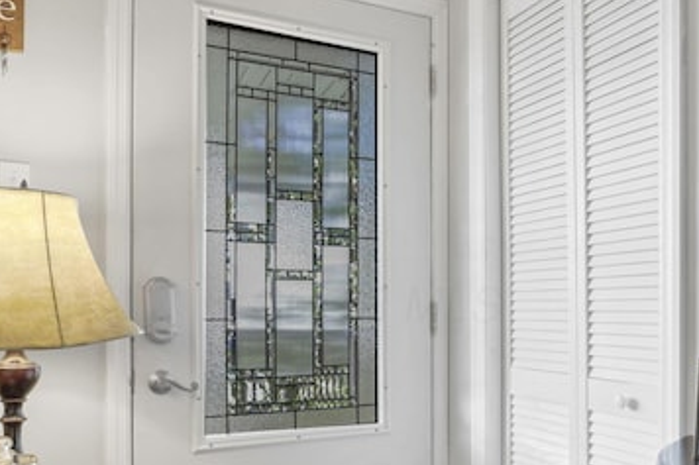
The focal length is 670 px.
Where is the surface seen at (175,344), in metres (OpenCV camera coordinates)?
(-0.52, 0.34, 2.02)

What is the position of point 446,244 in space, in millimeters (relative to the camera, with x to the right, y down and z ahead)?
(351, 47, 2411)

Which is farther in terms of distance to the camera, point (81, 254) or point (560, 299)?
point (560, 299)

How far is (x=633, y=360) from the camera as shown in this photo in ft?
5.46

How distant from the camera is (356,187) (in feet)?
7.63

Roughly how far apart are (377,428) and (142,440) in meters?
0.77

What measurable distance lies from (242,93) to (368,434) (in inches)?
47.2

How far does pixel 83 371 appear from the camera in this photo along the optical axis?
75.6 inches

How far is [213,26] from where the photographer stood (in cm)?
220

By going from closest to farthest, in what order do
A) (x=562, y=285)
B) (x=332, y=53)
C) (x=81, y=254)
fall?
(x=81, y=254) < (x=562, y=285) < (x=332, y=53)

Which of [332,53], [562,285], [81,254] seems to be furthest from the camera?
[332,53]

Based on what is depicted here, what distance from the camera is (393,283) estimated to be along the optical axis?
2.33m

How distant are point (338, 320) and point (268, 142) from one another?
628mm

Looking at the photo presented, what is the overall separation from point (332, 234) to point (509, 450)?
92 cm

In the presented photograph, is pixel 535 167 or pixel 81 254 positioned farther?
pixel 535 167

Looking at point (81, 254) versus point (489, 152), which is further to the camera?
point (489, 152)

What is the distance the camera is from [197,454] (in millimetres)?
2017

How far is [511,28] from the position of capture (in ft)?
7.43

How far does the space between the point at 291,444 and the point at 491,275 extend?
86 centimetres

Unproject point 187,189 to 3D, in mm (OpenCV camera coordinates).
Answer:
(-491, -125, 2091)

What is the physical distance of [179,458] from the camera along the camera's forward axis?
6.54ft

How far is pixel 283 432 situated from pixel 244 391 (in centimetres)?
19

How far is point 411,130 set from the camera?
7.94 ft
